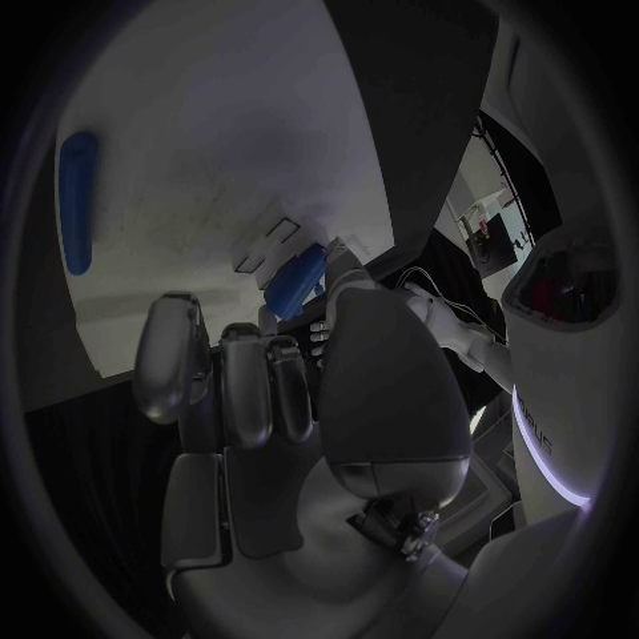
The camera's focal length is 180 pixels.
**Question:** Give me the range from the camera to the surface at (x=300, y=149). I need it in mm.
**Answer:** About 81 mm

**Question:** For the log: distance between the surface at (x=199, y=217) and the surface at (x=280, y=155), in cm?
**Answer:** About 5.4 cm

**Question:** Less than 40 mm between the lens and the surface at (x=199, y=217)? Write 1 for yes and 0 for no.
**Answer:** 0

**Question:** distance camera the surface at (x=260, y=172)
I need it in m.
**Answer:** About 0.082 m

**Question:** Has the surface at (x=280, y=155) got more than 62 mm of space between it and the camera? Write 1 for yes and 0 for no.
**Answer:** 1

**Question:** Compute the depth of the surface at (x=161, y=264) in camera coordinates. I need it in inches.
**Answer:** About 3.7 in

